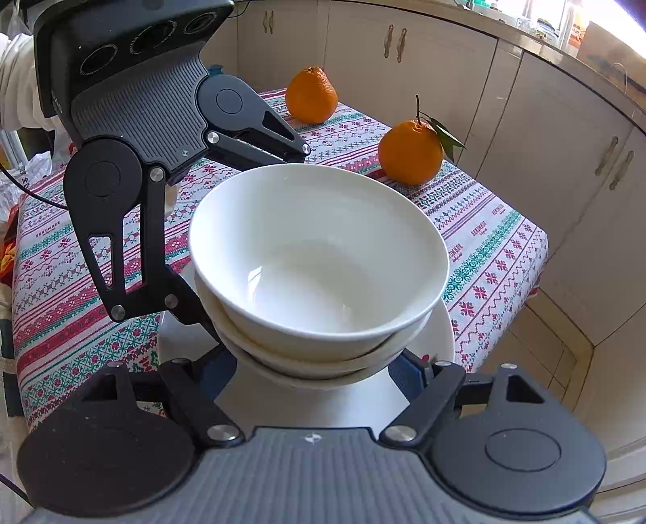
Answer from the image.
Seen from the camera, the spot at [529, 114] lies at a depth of 61 centimetres.
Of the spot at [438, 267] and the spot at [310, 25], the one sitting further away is the spot at [310, 25].
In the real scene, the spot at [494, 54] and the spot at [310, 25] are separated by 86 centimetres, point to point.
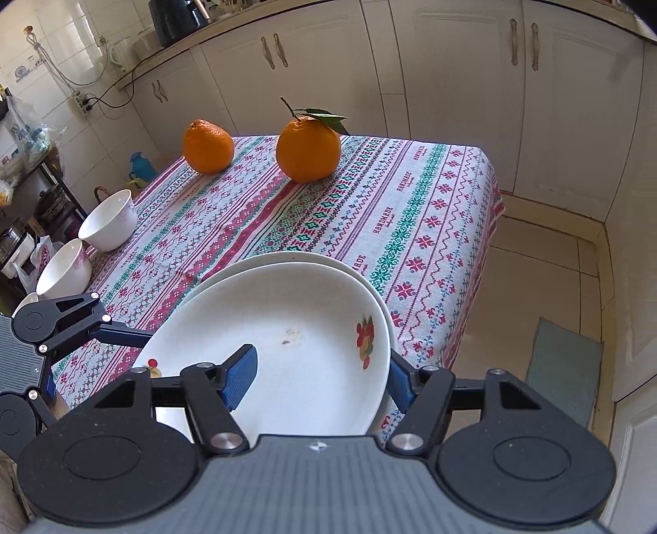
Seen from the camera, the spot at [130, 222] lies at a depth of 39 centimetres.
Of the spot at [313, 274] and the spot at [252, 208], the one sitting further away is the spot at [252, 208].
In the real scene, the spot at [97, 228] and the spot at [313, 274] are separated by 44 centimetres, point to point.
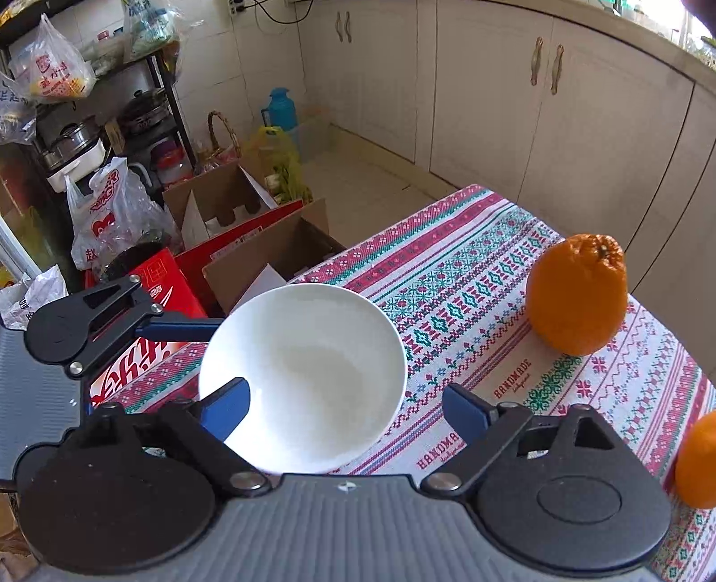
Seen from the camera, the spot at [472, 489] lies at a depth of 5 centimetres.
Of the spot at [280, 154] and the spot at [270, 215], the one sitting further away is the spot at [280, 154].
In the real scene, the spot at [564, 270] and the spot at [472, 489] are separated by 18 centimetres, point to point.
